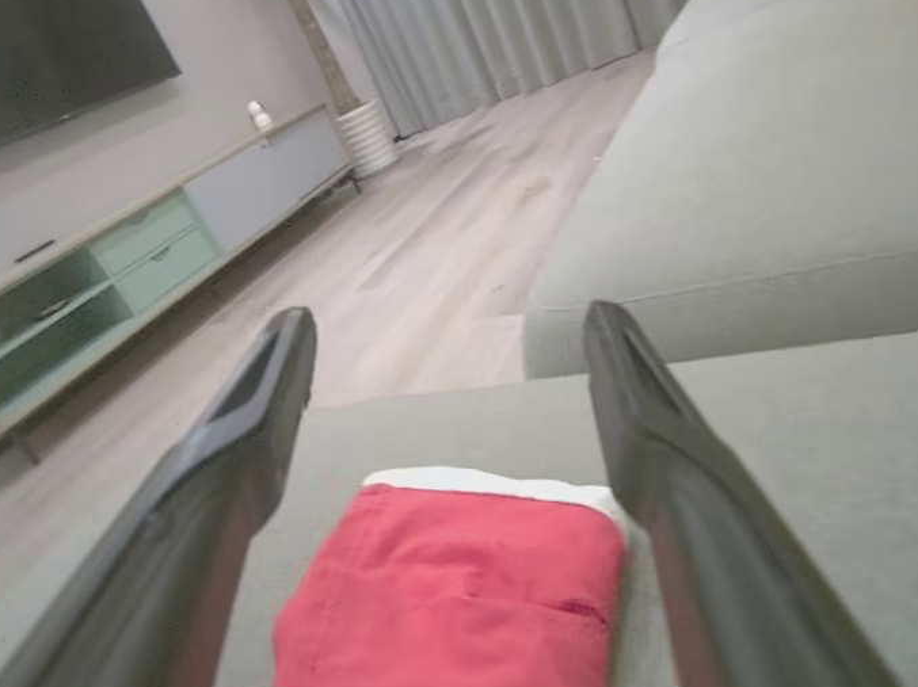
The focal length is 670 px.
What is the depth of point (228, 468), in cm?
7.7
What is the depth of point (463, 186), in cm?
262.3
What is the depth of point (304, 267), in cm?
260.4
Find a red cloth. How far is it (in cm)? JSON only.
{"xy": [448, 610], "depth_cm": 27.3}
